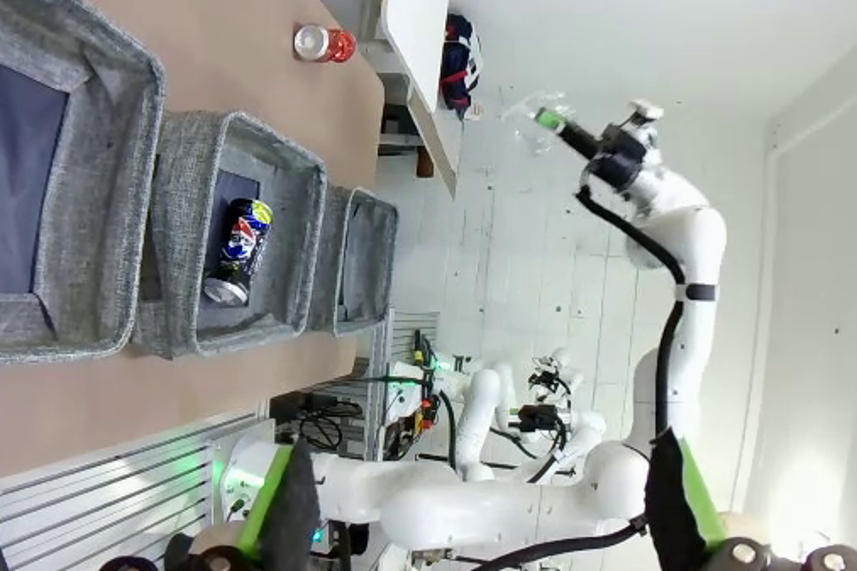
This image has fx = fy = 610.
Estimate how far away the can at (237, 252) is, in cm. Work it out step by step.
True span ≈ 11.8 cm
Edges: (222, 303), (253, 201)
Span in pixels = √((253 − 222)² + (303 − 201)²) = 107 px
Depth = focal length × true span ÷ span in pixels = 610 × 11.8 ÷ 107 = 67.3 cm
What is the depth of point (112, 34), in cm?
34.5
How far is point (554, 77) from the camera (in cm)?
337.1
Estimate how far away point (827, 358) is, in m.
2.47
